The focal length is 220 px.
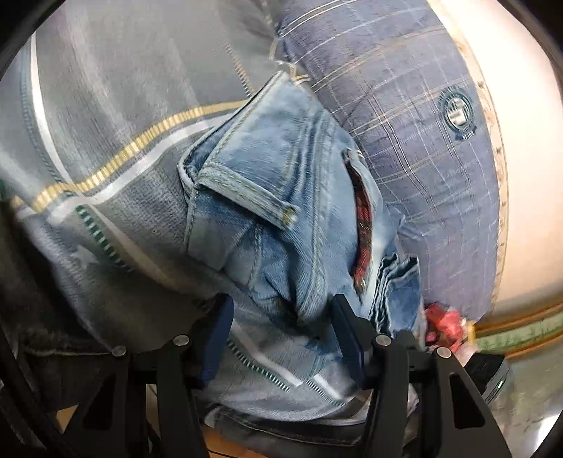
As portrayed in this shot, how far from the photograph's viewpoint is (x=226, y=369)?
10.3cm

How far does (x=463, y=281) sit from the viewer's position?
2.266 ft

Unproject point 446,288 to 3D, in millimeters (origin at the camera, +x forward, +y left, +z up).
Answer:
(717, -716, -246)

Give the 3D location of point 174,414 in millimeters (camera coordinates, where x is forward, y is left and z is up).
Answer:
(38, 30, -51)

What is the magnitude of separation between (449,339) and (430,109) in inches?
33.63

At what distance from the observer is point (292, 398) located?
0.128m

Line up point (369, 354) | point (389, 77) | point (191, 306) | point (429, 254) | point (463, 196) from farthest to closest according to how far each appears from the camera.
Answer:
point (429, 254)
point (463, 196)
point (389, 77)
point (191, 306)
point (369, 354)

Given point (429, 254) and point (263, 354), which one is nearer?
point (263, 354)

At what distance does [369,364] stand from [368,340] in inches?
0.49

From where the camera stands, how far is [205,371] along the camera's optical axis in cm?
6.1

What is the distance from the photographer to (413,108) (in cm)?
38.7

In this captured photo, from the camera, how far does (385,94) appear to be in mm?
381

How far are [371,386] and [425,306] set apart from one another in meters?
1.011

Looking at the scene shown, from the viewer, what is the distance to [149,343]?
0.081 m

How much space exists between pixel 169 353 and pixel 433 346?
0.920 meters

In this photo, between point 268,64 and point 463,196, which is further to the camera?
point 463,196

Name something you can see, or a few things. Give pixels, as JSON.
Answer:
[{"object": "pants", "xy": [282, 197]}]

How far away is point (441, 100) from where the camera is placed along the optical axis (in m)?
0.358
